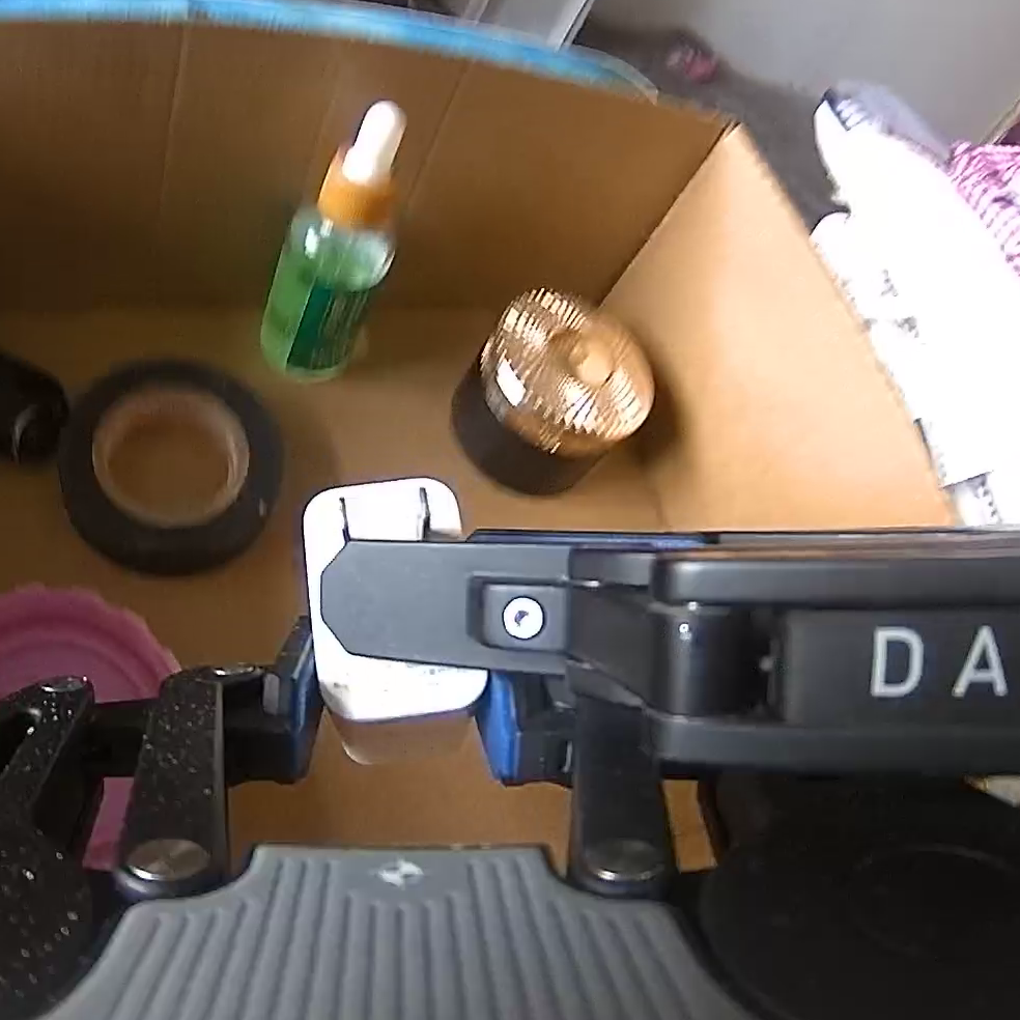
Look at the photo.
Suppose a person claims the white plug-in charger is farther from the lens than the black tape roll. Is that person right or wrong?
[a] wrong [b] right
[a] wrong

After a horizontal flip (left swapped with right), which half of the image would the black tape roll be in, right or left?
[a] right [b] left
[a] right

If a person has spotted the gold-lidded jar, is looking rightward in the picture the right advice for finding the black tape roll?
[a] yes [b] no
[b] no

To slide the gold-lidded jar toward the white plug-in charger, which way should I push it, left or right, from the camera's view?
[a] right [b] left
[b] left

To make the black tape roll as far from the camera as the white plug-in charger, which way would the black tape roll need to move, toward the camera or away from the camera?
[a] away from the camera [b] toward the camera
[b] toward the camera

